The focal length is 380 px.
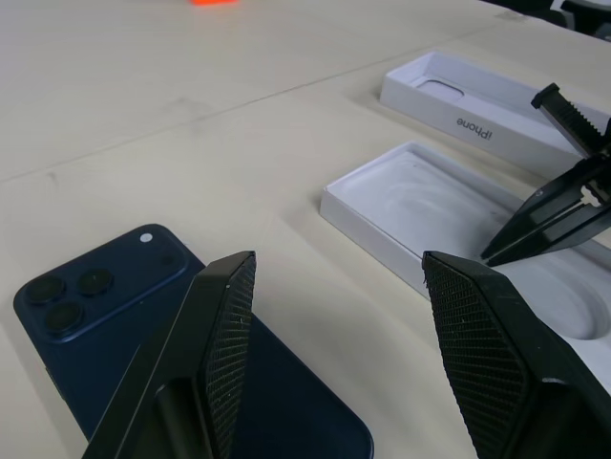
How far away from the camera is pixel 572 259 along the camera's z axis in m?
0.21

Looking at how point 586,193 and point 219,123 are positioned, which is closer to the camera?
point 586,193

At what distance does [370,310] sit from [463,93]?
10.73 inches

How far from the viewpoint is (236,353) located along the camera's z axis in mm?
77

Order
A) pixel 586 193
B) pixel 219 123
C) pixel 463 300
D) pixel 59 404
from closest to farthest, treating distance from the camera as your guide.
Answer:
pixel 463 300 < pixel 59 404 < pixel 586 193 < pixel 219 123

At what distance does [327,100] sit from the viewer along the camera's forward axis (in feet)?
1.08

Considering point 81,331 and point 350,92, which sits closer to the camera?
point 81,331

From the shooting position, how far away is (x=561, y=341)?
0.06 m

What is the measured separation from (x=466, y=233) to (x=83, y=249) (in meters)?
0.21

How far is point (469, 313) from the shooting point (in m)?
0.08

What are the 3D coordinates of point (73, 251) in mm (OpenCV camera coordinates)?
(-118, 12, 190)

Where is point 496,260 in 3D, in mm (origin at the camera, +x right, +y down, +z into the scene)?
(99, 16, 193)

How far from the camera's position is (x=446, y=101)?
303 mm

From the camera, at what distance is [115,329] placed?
0.16 m

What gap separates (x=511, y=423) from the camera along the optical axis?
0.06 metres

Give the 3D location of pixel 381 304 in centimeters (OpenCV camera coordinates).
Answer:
(3.8, 3.7, 18.4)

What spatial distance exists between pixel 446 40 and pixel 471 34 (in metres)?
0.05

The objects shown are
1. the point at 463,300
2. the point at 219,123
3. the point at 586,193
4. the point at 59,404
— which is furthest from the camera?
the point at 219,123

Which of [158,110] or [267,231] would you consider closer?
[267,231]

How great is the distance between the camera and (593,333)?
0.601 feet

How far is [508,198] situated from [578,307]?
77mm

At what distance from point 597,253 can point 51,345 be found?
0.28m

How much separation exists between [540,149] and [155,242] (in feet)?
0.88
